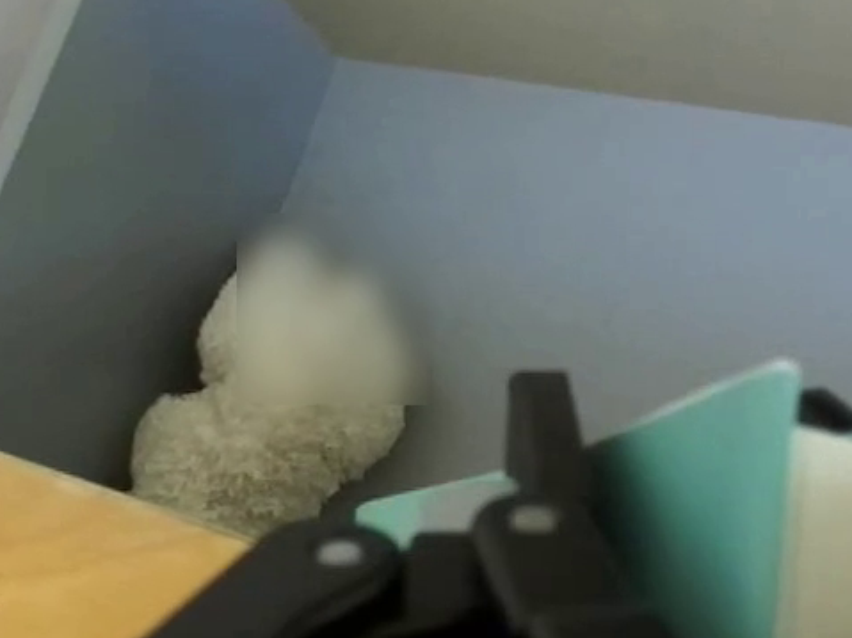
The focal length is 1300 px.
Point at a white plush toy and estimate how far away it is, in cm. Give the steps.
Position in the image: (253, 445)
Edges: (200, 353), (376, 460)
Size in pixels = sqrt((376 - 200)^2 + (460 - 353)^2) = 206 px
Actual size ≈ 8.1 cm
Depth = focal length * actual size / size in pixels = 1300 * 8.1 / 206 = 51.1 cm
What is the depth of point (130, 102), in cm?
50.1
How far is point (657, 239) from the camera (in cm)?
52.3
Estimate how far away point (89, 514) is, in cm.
30.5
